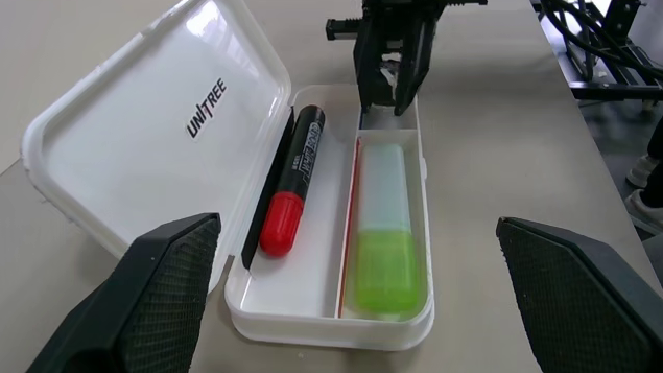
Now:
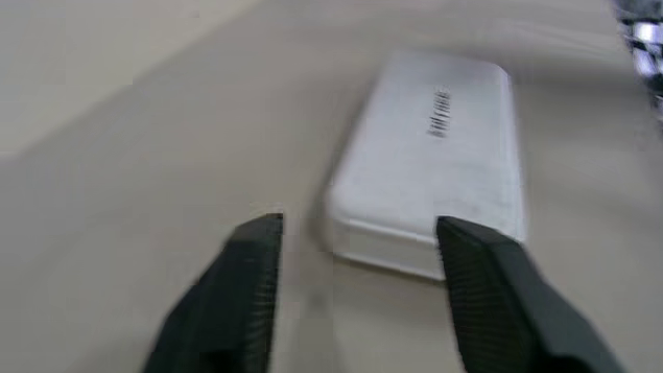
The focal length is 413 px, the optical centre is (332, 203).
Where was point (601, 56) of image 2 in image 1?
[524, 48]
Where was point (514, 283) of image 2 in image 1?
on the gripper
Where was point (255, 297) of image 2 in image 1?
on the gripper
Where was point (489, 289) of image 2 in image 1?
on the gripper
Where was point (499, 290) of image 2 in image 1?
on the gripper
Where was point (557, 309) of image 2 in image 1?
on the gripper
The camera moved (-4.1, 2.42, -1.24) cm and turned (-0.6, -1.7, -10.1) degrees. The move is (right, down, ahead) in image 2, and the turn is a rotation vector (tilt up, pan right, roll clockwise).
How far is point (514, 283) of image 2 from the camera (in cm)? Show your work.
In image 1: it moves with the camera, so can't triangulate
Depth ≈ 6.7 cm
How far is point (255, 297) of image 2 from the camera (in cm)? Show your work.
In image 1: it moves with the camera, so can't triangulate
Depth ≈ 6.7 cm
